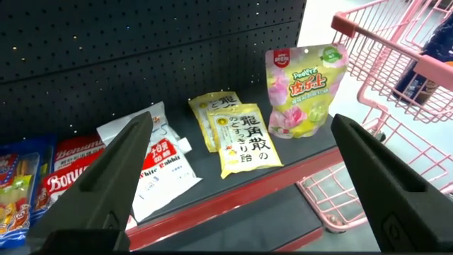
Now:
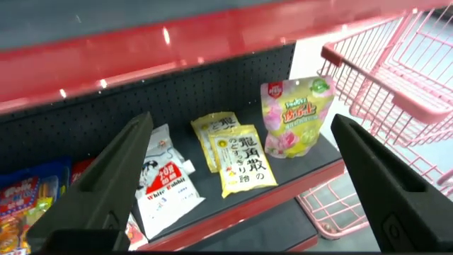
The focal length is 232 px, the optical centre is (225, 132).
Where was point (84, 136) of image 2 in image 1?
[70, 111]
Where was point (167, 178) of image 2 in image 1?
[160, 156]
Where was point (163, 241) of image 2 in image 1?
[155, 224]
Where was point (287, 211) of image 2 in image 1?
[289, 202]
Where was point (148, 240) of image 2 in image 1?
[138, 223]
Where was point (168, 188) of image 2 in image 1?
[161, 166]
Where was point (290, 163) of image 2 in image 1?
[296, 144]
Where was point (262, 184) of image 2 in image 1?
[266, 164]
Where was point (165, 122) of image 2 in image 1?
[160, 100]
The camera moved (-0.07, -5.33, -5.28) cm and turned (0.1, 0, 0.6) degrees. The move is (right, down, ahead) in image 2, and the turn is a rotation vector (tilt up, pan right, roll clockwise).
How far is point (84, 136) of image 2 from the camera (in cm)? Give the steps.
Same point in image 1: (70, 111)
Lens distortion: small
Without the rotation = (70, 111) rotated by (-0.1, 0, -0.6) degrees = (70, 113)
Disparity in y = 113 - 136 = -23 px
Pixels from centre = 113 - 132 = -19 px
Depth = (focal length * move down - pixels from centre * move ahead) / disparity = (232 * (-5.33) - (-19) * (-5.28)) / (-23) = (-1236.56 - 100.32) / (-23) = -1336.88 / (-23) = 58.1 cm
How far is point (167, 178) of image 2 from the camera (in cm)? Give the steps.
Same point in image 1: (160, 156)
Lens distortion: small
Without the rotation = (160, 156) rotated by (-0.1, 0, -0.6) degrees = (160, 157)
Disparity in y = 157 - 178 = -21 px
Pixels from centre = 157 - 132 = 25 px
Depth = (focal length * move down - pixels from centre * move ahead) / disparity = (232 * (-5.33) - 25 * (-5.28)) / (-21) = (-1236.56 - (-132)) / (-21) = -1104.56 / (-21) = 52.6 cm
